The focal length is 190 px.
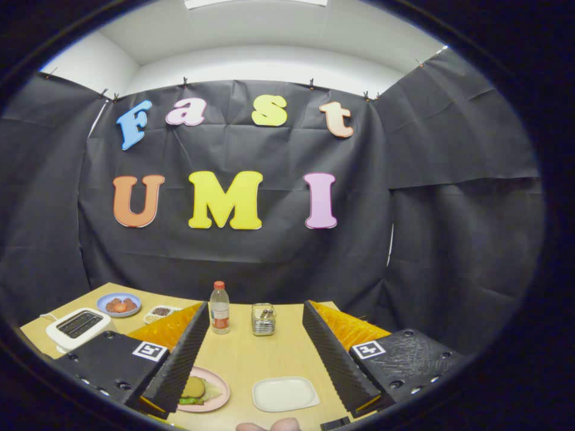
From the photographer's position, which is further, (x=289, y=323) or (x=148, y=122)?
(x=148, y=122)

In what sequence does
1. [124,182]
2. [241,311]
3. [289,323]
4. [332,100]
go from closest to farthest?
[289,323], [241,311], [124,182], [332,100]

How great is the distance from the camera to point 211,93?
0.876 m

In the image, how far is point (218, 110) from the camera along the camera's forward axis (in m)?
0.889

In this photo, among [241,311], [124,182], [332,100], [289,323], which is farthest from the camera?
[332,100]

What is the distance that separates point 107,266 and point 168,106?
1155 millimetres

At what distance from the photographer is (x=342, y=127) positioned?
100.3 cm

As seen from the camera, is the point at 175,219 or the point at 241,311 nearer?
the point at 241,311

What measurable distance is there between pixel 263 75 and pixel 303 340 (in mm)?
1635

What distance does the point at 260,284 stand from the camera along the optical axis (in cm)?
90.6

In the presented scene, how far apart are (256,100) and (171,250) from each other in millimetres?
1062

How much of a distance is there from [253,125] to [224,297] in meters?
0.944

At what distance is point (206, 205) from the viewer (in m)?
0.877

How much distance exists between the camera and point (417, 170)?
78.1cm

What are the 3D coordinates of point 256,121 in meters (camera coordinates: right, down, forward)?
(-0.151, -0.594, 0.929)

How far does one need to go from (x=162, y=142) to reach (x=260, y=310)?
1048mm

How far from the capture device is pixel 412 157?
80.0cm

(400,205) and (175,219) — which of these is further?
(400,205)

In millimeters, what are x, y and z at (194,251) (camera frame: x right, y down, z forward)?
(-446, 199, 842)

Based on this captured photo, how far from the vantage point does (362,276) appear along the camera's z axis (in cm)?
98.2

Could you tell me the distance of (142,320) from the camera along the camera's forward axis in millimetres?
443

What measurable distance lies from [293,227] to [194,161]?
0.632 m

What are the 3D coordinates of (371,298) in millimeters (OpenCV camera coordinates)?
(518, 553, 967)
